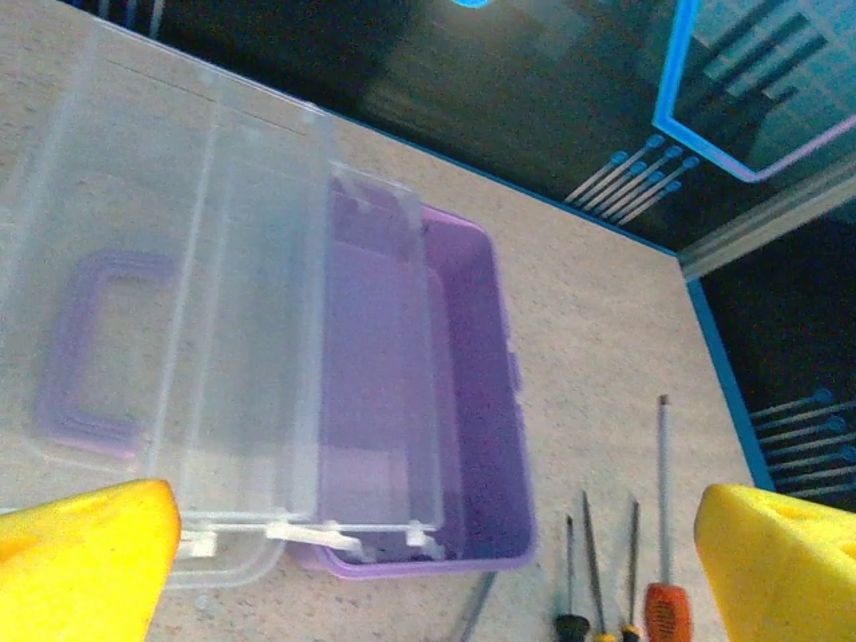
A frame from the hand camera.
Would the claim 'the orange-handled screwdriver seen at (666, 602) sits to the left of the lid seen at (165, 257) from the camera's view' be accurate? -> No.
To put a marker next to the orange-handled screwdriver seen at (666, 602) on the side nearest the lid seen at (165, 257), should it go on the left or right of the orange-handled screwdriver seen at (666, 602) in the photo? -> Left.
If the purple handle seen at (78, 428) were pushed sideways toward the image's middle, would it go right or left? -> Right.
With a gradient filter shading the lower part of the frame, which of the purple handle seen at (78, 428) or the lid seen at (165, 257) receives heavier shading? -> The purple handle.
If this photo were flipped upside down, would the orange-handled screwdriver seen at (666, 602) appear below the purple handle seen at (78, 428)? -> No.
